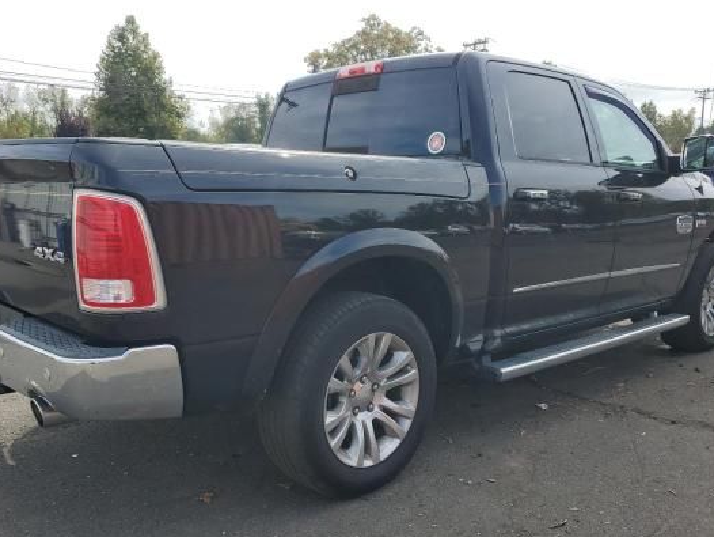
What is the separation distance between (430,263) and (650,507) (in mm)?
1416

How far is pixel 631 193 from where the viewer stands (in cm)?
451

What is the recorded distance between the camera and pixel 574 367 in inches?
205

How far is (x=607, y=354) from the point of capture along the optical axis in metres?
5.65

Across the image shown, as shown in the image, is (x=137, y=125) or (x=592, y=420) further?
(x=137, y=125)

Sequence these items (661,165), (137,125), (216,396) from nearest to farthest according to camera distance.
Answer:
(216,396) → (661,165) → (137,125)

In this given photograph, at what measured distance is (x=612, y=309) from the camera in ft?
15.2

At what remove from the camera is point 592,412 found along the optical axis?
423 cm

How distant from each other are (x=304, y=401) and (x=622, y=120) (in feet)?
10.5

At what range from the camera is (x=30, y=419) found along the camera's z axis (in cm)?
391

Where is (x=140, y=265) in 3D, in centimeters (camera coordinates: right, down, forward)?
(-71, -1, 232)

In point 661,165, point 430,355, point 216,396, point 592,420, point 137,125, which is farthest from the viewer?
point 137,125

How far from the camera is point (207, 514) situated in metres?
2.92

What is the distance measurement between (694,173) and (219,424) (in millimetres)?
3970

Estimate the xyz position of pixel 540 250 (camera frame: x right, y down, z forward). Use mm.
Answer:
(987, -94, 3832)

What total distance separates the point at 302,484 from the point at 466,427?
49.8 inches

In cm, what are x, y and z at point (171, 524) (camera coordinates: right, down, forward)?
(-76, 104, 284)

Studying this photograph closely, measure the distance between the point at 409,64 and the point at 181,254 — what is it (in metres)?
2.09

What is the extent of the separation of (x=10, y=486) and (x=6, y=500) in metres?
0.15

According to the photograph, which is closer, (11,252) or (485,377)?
(11,252)

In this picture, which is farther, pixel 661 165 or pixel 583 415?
pixel 661 165

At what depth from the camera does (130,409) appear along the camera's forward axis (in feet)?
7.89

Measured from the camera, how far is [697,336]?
5.47 metres
